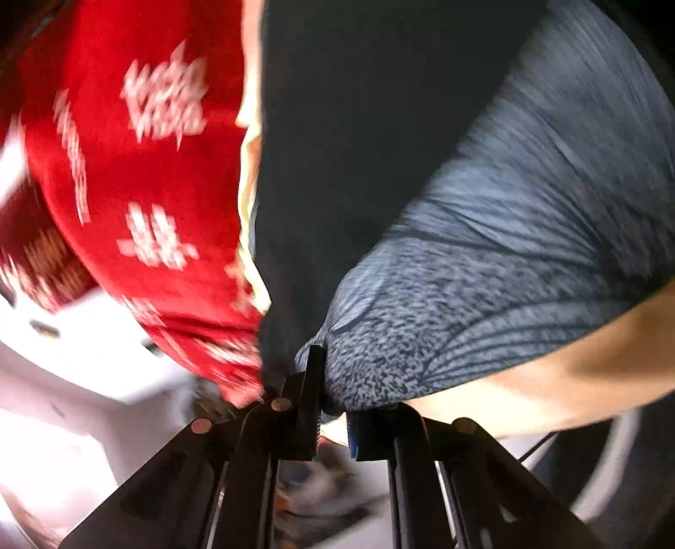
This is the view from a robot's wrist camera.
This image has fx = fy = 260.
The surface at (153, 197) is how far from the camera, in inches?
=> Roughly 16.3 inches.
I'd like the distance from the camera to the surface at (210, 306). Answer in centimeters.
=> The camera is 80.6 centimeters from the surface at (210, 306).
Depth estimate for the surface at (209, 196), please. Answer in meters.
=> That's 0.449 meters.
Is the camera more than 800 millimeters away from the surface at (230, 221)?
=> No.
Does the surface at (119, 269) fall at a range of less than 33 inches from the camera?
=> Yes.
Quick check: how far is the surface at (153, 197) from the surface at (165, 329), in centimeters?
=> Looks like 71.0 centimeters.
